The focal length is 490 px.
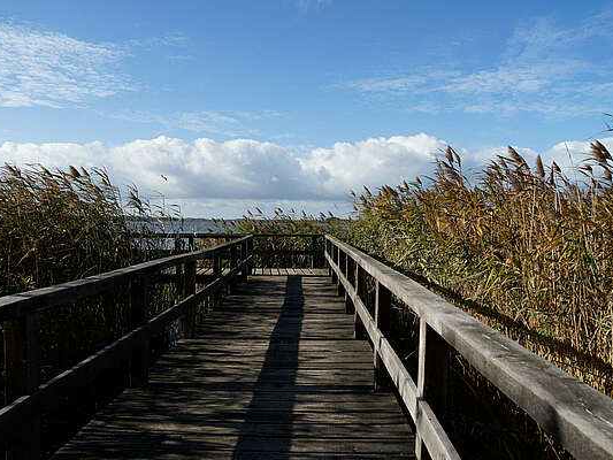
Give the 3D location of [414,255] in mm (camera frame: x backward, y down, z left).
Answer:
(-5647, 296, -1233)

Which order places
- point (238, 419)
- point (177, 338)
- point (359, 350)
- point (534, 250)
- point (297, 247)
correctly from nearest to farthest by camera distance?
point (238, 419)
point (534, 250)
point (359, 350)
point (177, 338)
point (297, 247)

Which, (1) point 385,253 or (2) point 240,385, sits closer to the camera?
(2) point 240,385

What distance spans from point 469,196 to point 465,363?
181 centimetres

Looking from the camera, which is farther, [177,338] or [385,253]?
[385,253]

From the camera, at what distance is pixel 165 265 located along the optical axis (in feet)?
12.2

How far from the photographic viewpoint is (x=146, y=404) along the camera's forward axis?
319 centimetres

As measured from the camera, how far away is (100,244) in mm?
4859

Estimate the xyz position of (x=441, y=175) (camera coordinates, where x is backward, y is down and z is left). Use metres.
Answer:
(-5.75, -0.63, -1.56)

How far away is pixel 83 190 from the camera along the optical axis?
5659mm

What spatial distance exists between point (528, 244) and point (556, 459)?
158 cm

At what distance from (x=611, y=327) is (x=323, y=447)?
5.62 feet

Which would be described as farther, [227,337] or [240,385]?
[227,337]

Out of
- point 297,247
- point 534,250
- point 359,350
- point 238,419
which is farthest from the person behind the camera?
point 297,247

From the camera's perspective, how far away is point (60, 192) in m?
5.39

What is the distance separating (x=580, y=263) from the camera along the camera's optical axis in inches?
124

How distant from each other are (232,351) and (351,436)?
200 centimetres

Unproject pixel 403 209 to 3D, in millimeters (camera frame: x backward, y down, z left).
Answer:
(-6676, -271, -1303)

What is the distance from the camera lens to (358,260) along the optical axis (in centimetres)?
447

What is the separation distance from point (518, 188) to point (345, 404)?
2.55 metres

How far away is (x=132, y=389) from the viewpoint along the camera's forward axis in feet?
11.3

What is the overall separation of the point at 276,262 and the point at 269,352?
8.11m

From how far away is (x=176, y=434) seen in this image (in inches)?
108
